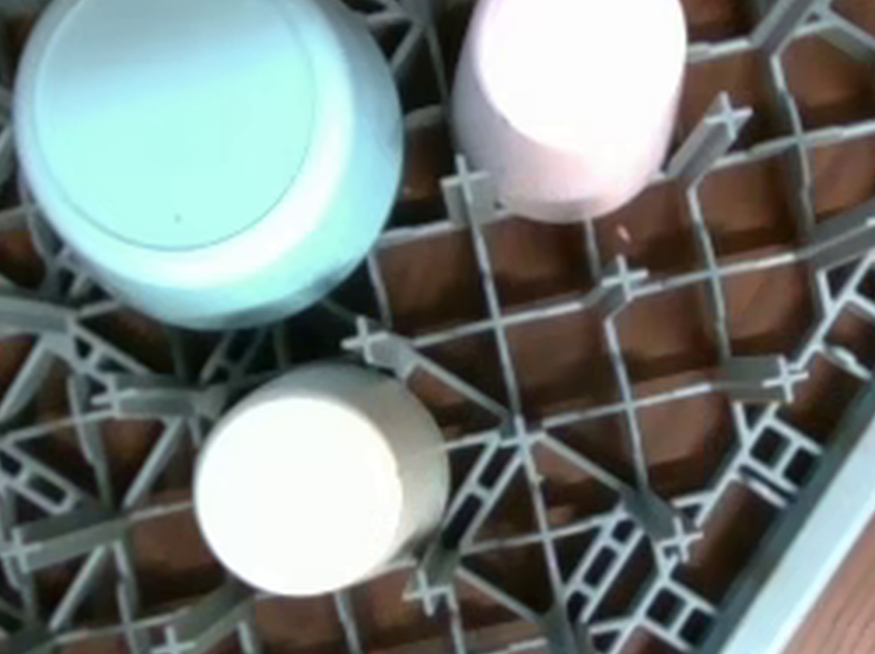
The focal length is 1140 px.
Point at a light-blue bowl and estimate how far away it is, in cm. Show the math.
Pixel: (204, 89)
Edges: (82, 255), (334, 3)
Size in the image = √((334 - 82)² + (255 - 3)²) = 356 px
Physical size ≈ 10.3 cm
Depth = focal length × physical size / size in the image = 1140 × 10.3 / 356 = 33.0 cm
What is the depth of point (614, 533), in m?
0.406
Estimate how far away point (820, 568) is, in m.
0.397
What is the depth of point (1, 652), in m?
0.411
